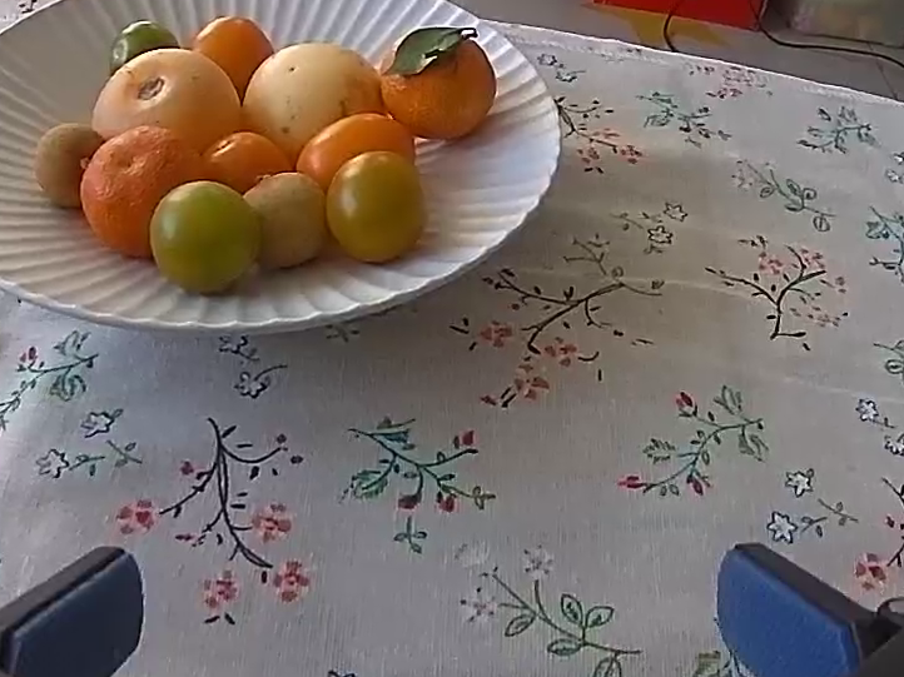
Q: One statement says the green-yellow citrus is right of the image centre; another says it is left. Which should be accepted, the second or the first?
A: the second
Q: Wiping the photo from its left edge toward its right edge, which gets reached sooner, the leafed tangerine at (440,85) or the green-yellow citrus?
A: the green-yellow citrus
